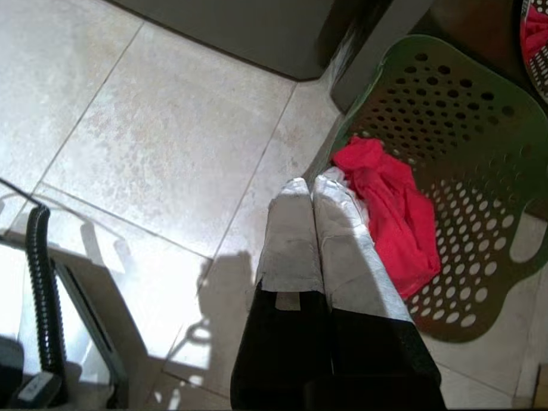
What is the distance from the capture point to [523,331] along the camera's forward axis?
0.800 m

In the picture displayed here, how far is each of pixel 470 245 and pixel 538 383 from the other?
1.427 feet

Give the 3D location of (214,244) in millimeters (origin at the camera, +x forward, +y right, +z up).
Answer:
(714, -108, -71)

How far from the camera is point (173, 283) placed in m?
0.686

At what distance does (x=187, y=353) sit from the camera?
0.665 meters

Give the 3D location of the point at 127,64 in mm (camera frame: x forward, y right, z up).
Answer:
(755, -286, 275)

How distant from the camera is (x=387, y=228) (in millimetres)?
574

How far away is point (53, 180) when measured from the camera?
27.04 inches

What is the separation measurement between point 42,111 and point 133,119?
15.8cm

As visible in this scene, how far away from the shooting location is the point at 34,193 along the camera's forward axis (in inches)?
26.66

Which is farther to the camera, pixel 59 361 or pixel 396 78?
pixel 396 78

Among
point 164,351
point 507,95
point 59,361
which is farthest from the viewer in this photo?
point 164,351

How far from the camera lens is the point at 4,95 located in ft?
2.300

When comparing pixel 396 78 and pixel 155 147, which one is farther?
pixel 155 147

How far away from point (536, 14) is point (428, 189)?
37.4 centimetres

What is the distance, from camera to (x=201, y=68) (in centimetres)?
78.3

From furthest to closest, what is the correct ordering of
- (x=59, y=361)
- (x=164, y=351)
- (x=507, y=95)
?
(x=164, y=351) > (x=507, y=95) > (x=59, y=361)

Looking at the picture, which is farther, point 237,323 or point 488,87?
point 237,323

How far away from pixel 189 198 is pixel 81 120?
0.245m

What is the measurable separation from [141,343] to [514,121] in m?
0.692

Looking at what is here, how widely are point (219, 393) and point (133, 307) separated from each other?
0.679ft

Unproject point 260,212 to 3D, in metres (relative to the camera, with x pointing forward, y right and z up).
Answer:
(0.747, -0.025, -0.011)

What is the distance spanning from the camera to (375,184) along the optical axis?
0.631m
